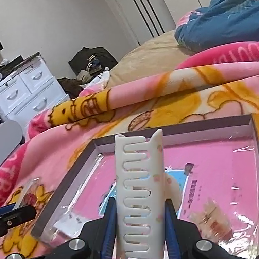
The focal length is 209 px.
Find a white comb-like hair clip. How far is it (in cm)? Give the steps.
Pixel: (139, 192)
Edge pixels: (115, 197), (165, 195)
Apparent span = √((165 − 115)² + (197 − 195)²) = 50 px
Real span ≈ 2.6 cm
Distance from the camera = focal length × real span ÷ apparent span = 209 × 2.6 ÷ 50 = 10.9 cm
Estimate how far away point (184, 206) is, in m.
0.247
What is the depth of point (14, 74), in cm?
122.0
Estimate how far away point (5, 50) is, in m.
1.410
